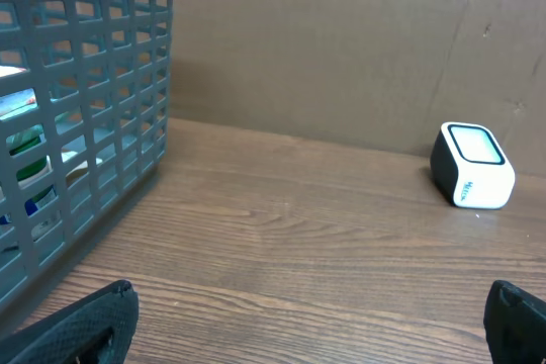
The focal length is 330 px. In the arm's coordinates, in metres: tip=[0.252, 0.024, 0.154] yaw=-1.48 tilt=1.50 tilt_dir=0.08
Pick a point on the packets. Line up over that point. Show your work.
Packets: pixel (29, 170)
Going straight down, the gripper lands: below the image
Gap right in the image: about -0.177 m
Gap up in the image: about 0.125 m
Image right, in the arm's axes = (cos(yaw), sin(yaw)) = (cos(-1.48), sin(-1.48)) = (0.091, -0.996)
Image up, in the arm's axes = (-sin(yaw), cos(yaw)) = (0.996, 0.091)
Move = gap right * image right + gap up * image up = -0.177 * (0.091, -0.996) + 0.125 * (0.996, 0.091) = (0.108, 0.188) m
Target = tip + move = (0.252, 0.024) + (0.108, 0.188) = (0.360, 0.212) m
Distance to move = sqrt(0.108^2 + 0.188^2) = 0.217 m
Lined up already (within 0.02 m)? 0.217 >= 0.02, so no
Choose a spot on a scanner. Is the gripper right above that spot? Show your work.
Scanner: pixel (471, 165)
Going straight down, the gripper lands: below the image
Gap right in the image: about 0.250 m
Gap up in the image: about 0.349 m
Image right, in the arm's axes = (cos(yaw), sin(yaw)) = (cos(-1.48), sin(-1.48)) = (0.091, -0.996)
Image up, in the arm's axes = (-sin(yaw), cos(yaw)) = (0.996, 0.091)
Move = gap right * image right + gap up * image up = 0.250 * (0.091, -0.996) + 0.349 * (0.996, 0.091) = (0.370, -0.217) m
Target = tip + move = (0.252, 0.024) + (0.370, -0.217) = (0.622, -0.193) m
Distance to move = sqrt(0.370^2 + (-0.217)^2) = 0.429 m
Lined up (within 0.02 m)? 0.429 >= 0.02, so no
